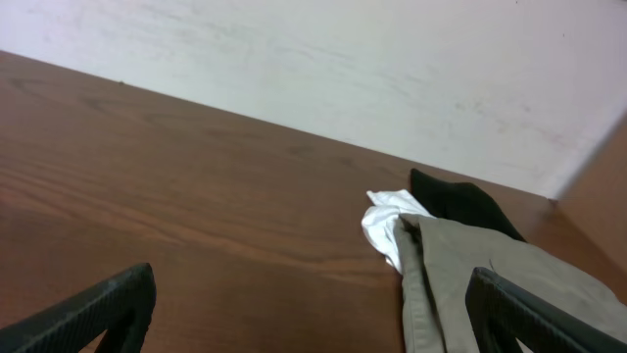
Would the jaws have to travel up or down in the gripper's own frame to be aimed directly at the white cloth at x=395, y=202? down
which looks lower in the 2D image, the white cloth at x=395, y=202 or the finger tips the finger tips
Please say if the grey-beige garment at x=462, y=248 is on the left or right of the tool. right
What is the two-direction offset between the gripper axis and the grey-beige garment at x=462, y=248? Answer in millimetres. 157 to the right, 135 down
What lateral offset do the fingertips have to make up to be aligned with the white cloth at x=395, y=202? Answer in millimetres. 122 to the right
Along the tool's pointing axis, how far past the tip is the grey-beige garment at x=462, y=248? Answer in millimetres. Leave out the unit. 197
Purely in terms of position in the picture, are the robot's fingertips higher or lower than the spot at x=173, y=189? lower
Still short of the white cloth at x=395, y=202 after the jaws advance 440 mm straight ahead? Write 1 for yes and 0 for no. 0
